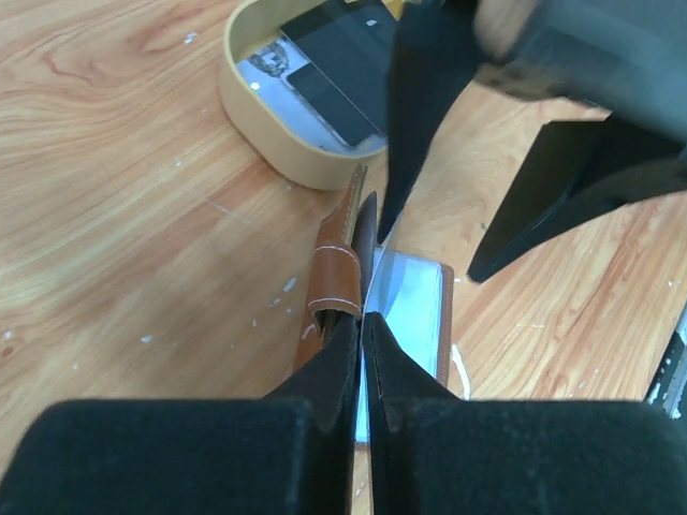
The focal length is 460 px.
camera range to the point at [213, 177] ... 24.4 cm
measured depth of the point at [503, 263] ... 18.9 cm
the point at [204, 44] depth (from camera) ... 26.8 cm
